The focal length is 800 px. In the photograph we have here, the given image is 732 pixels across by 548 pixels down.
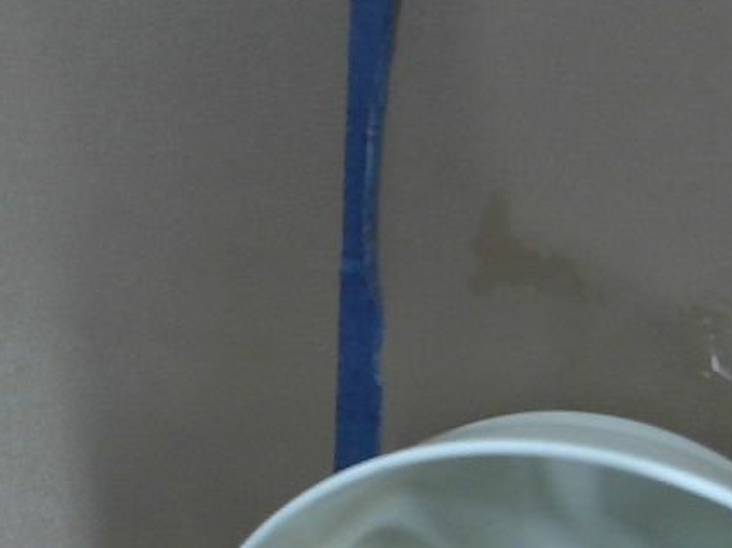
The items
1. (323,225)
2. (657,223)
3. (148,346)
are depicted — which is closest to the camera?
(657,223)

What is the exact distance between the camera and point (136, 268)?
0.176 m

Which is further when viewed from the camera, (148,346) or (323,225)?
(148,346)

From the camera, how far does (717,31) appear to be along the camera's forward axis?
0.127m

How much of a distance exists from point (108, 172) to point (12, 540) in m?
0.103

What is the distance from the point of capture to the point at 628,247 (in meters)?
0.138

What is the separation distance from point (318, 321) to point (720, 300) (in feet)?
0.248

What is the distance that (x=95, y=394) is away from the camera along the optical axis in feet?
0.613

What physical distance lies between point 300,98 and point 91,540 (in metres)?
0.121

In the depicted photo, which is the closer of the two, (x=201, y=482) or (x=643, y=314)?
(x=643, y=314)

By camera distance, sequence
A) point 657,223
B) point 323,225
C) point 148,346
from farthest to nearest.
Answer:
1. point 148,346
2. point 323,225
3. point 657,223

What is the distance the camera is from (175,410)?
0.180 m

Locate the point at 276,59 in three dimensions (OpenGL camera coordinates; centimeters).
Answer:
(-1.7, 4.1, -15.5)

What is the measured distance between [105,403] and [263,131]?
0.076m

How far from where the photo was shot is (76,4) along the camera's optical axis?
170mm

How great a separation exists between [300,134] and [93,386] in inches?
3.13

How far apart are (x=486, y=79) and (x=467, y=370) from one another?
0.177 feet

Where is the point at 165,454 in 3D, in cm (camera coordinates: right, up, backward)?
(-4.6, -4.2, -18.3)

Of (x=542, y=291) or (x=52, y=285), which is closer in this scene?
(x=542, y=291)

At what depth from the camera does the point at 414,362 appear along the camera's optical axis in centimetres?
15.6

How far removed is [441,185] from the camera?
148 mm

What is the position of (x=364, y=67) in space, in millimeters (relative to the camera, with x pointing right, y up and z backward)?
(0, 38, -149)

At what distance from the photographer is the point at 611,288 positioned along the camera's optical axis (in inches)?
5.51
